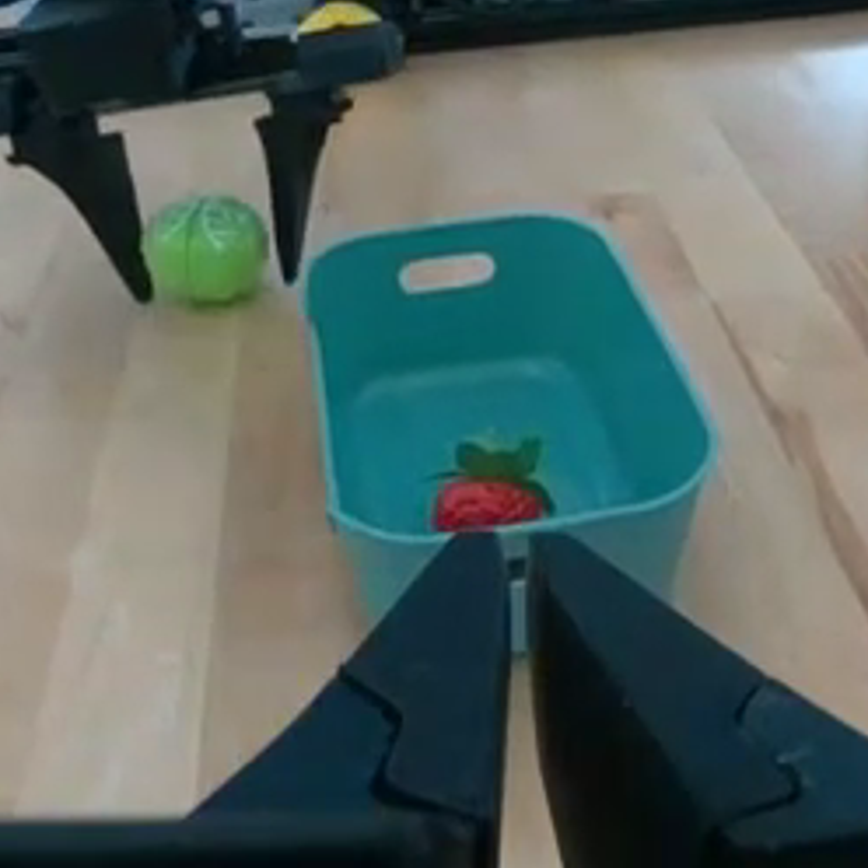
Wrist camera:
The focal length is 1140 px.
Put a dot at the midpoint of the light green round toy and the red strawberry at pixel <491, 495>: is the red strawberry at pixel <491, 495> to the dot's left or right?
Right
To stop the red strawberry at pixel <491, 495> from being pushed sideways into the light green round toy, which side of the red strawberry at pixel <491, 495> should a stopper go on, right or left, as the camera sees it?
Left
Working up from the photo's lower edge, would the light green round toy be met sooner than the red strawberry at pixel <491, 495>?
No
